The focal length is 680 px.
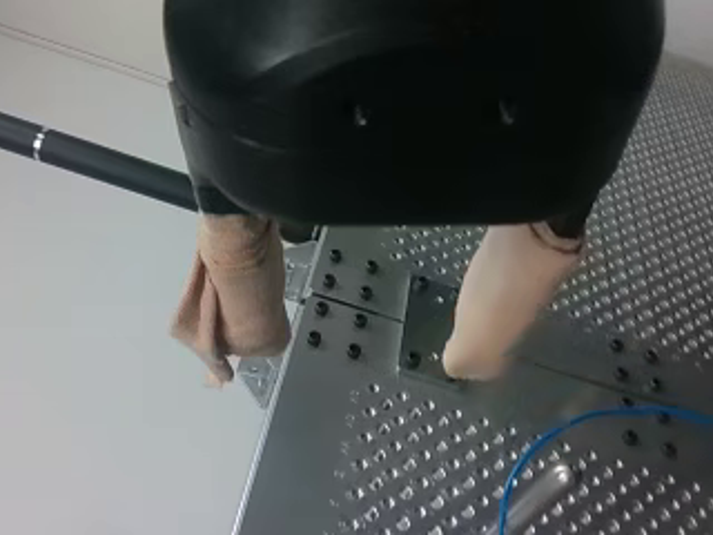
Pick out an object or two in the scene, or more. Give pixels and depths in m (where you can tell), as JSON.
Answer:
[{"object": "post", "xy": [531, 502], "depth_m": 0.281}, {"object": "cable", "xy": [578, 420]}]

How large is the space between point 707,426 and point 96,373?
894 mm

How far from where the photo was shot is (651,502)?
1.524 feet

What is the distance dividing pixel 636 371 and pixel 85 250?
3.352ft

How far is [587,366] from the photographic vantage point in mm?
538

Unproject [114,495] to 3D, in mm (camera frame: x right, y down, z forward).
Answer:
(-353, 334, 973)

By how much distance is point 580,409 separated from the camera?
50.4 cm

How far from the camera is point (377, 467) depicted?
1.387 ft

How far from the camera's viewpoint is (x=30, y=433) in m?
0.996

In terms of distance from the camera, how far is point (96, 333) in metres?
1.140

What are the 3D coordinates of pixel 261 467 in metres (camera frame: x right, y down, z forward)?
(-0.057, 0.119, 0.399)

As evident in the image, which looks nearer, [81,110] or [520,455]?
[520,455]

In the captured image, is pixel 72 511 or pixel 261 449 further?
pixel 72 511

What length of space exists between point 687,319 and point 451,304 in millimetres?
236

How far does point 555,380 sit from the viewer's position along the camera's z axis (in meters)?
0.518

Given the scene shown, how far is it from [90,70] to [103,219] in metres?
0.588

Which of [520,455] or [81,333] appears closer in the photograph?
[520,455]

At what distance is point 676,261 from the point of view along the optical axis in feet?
2.213
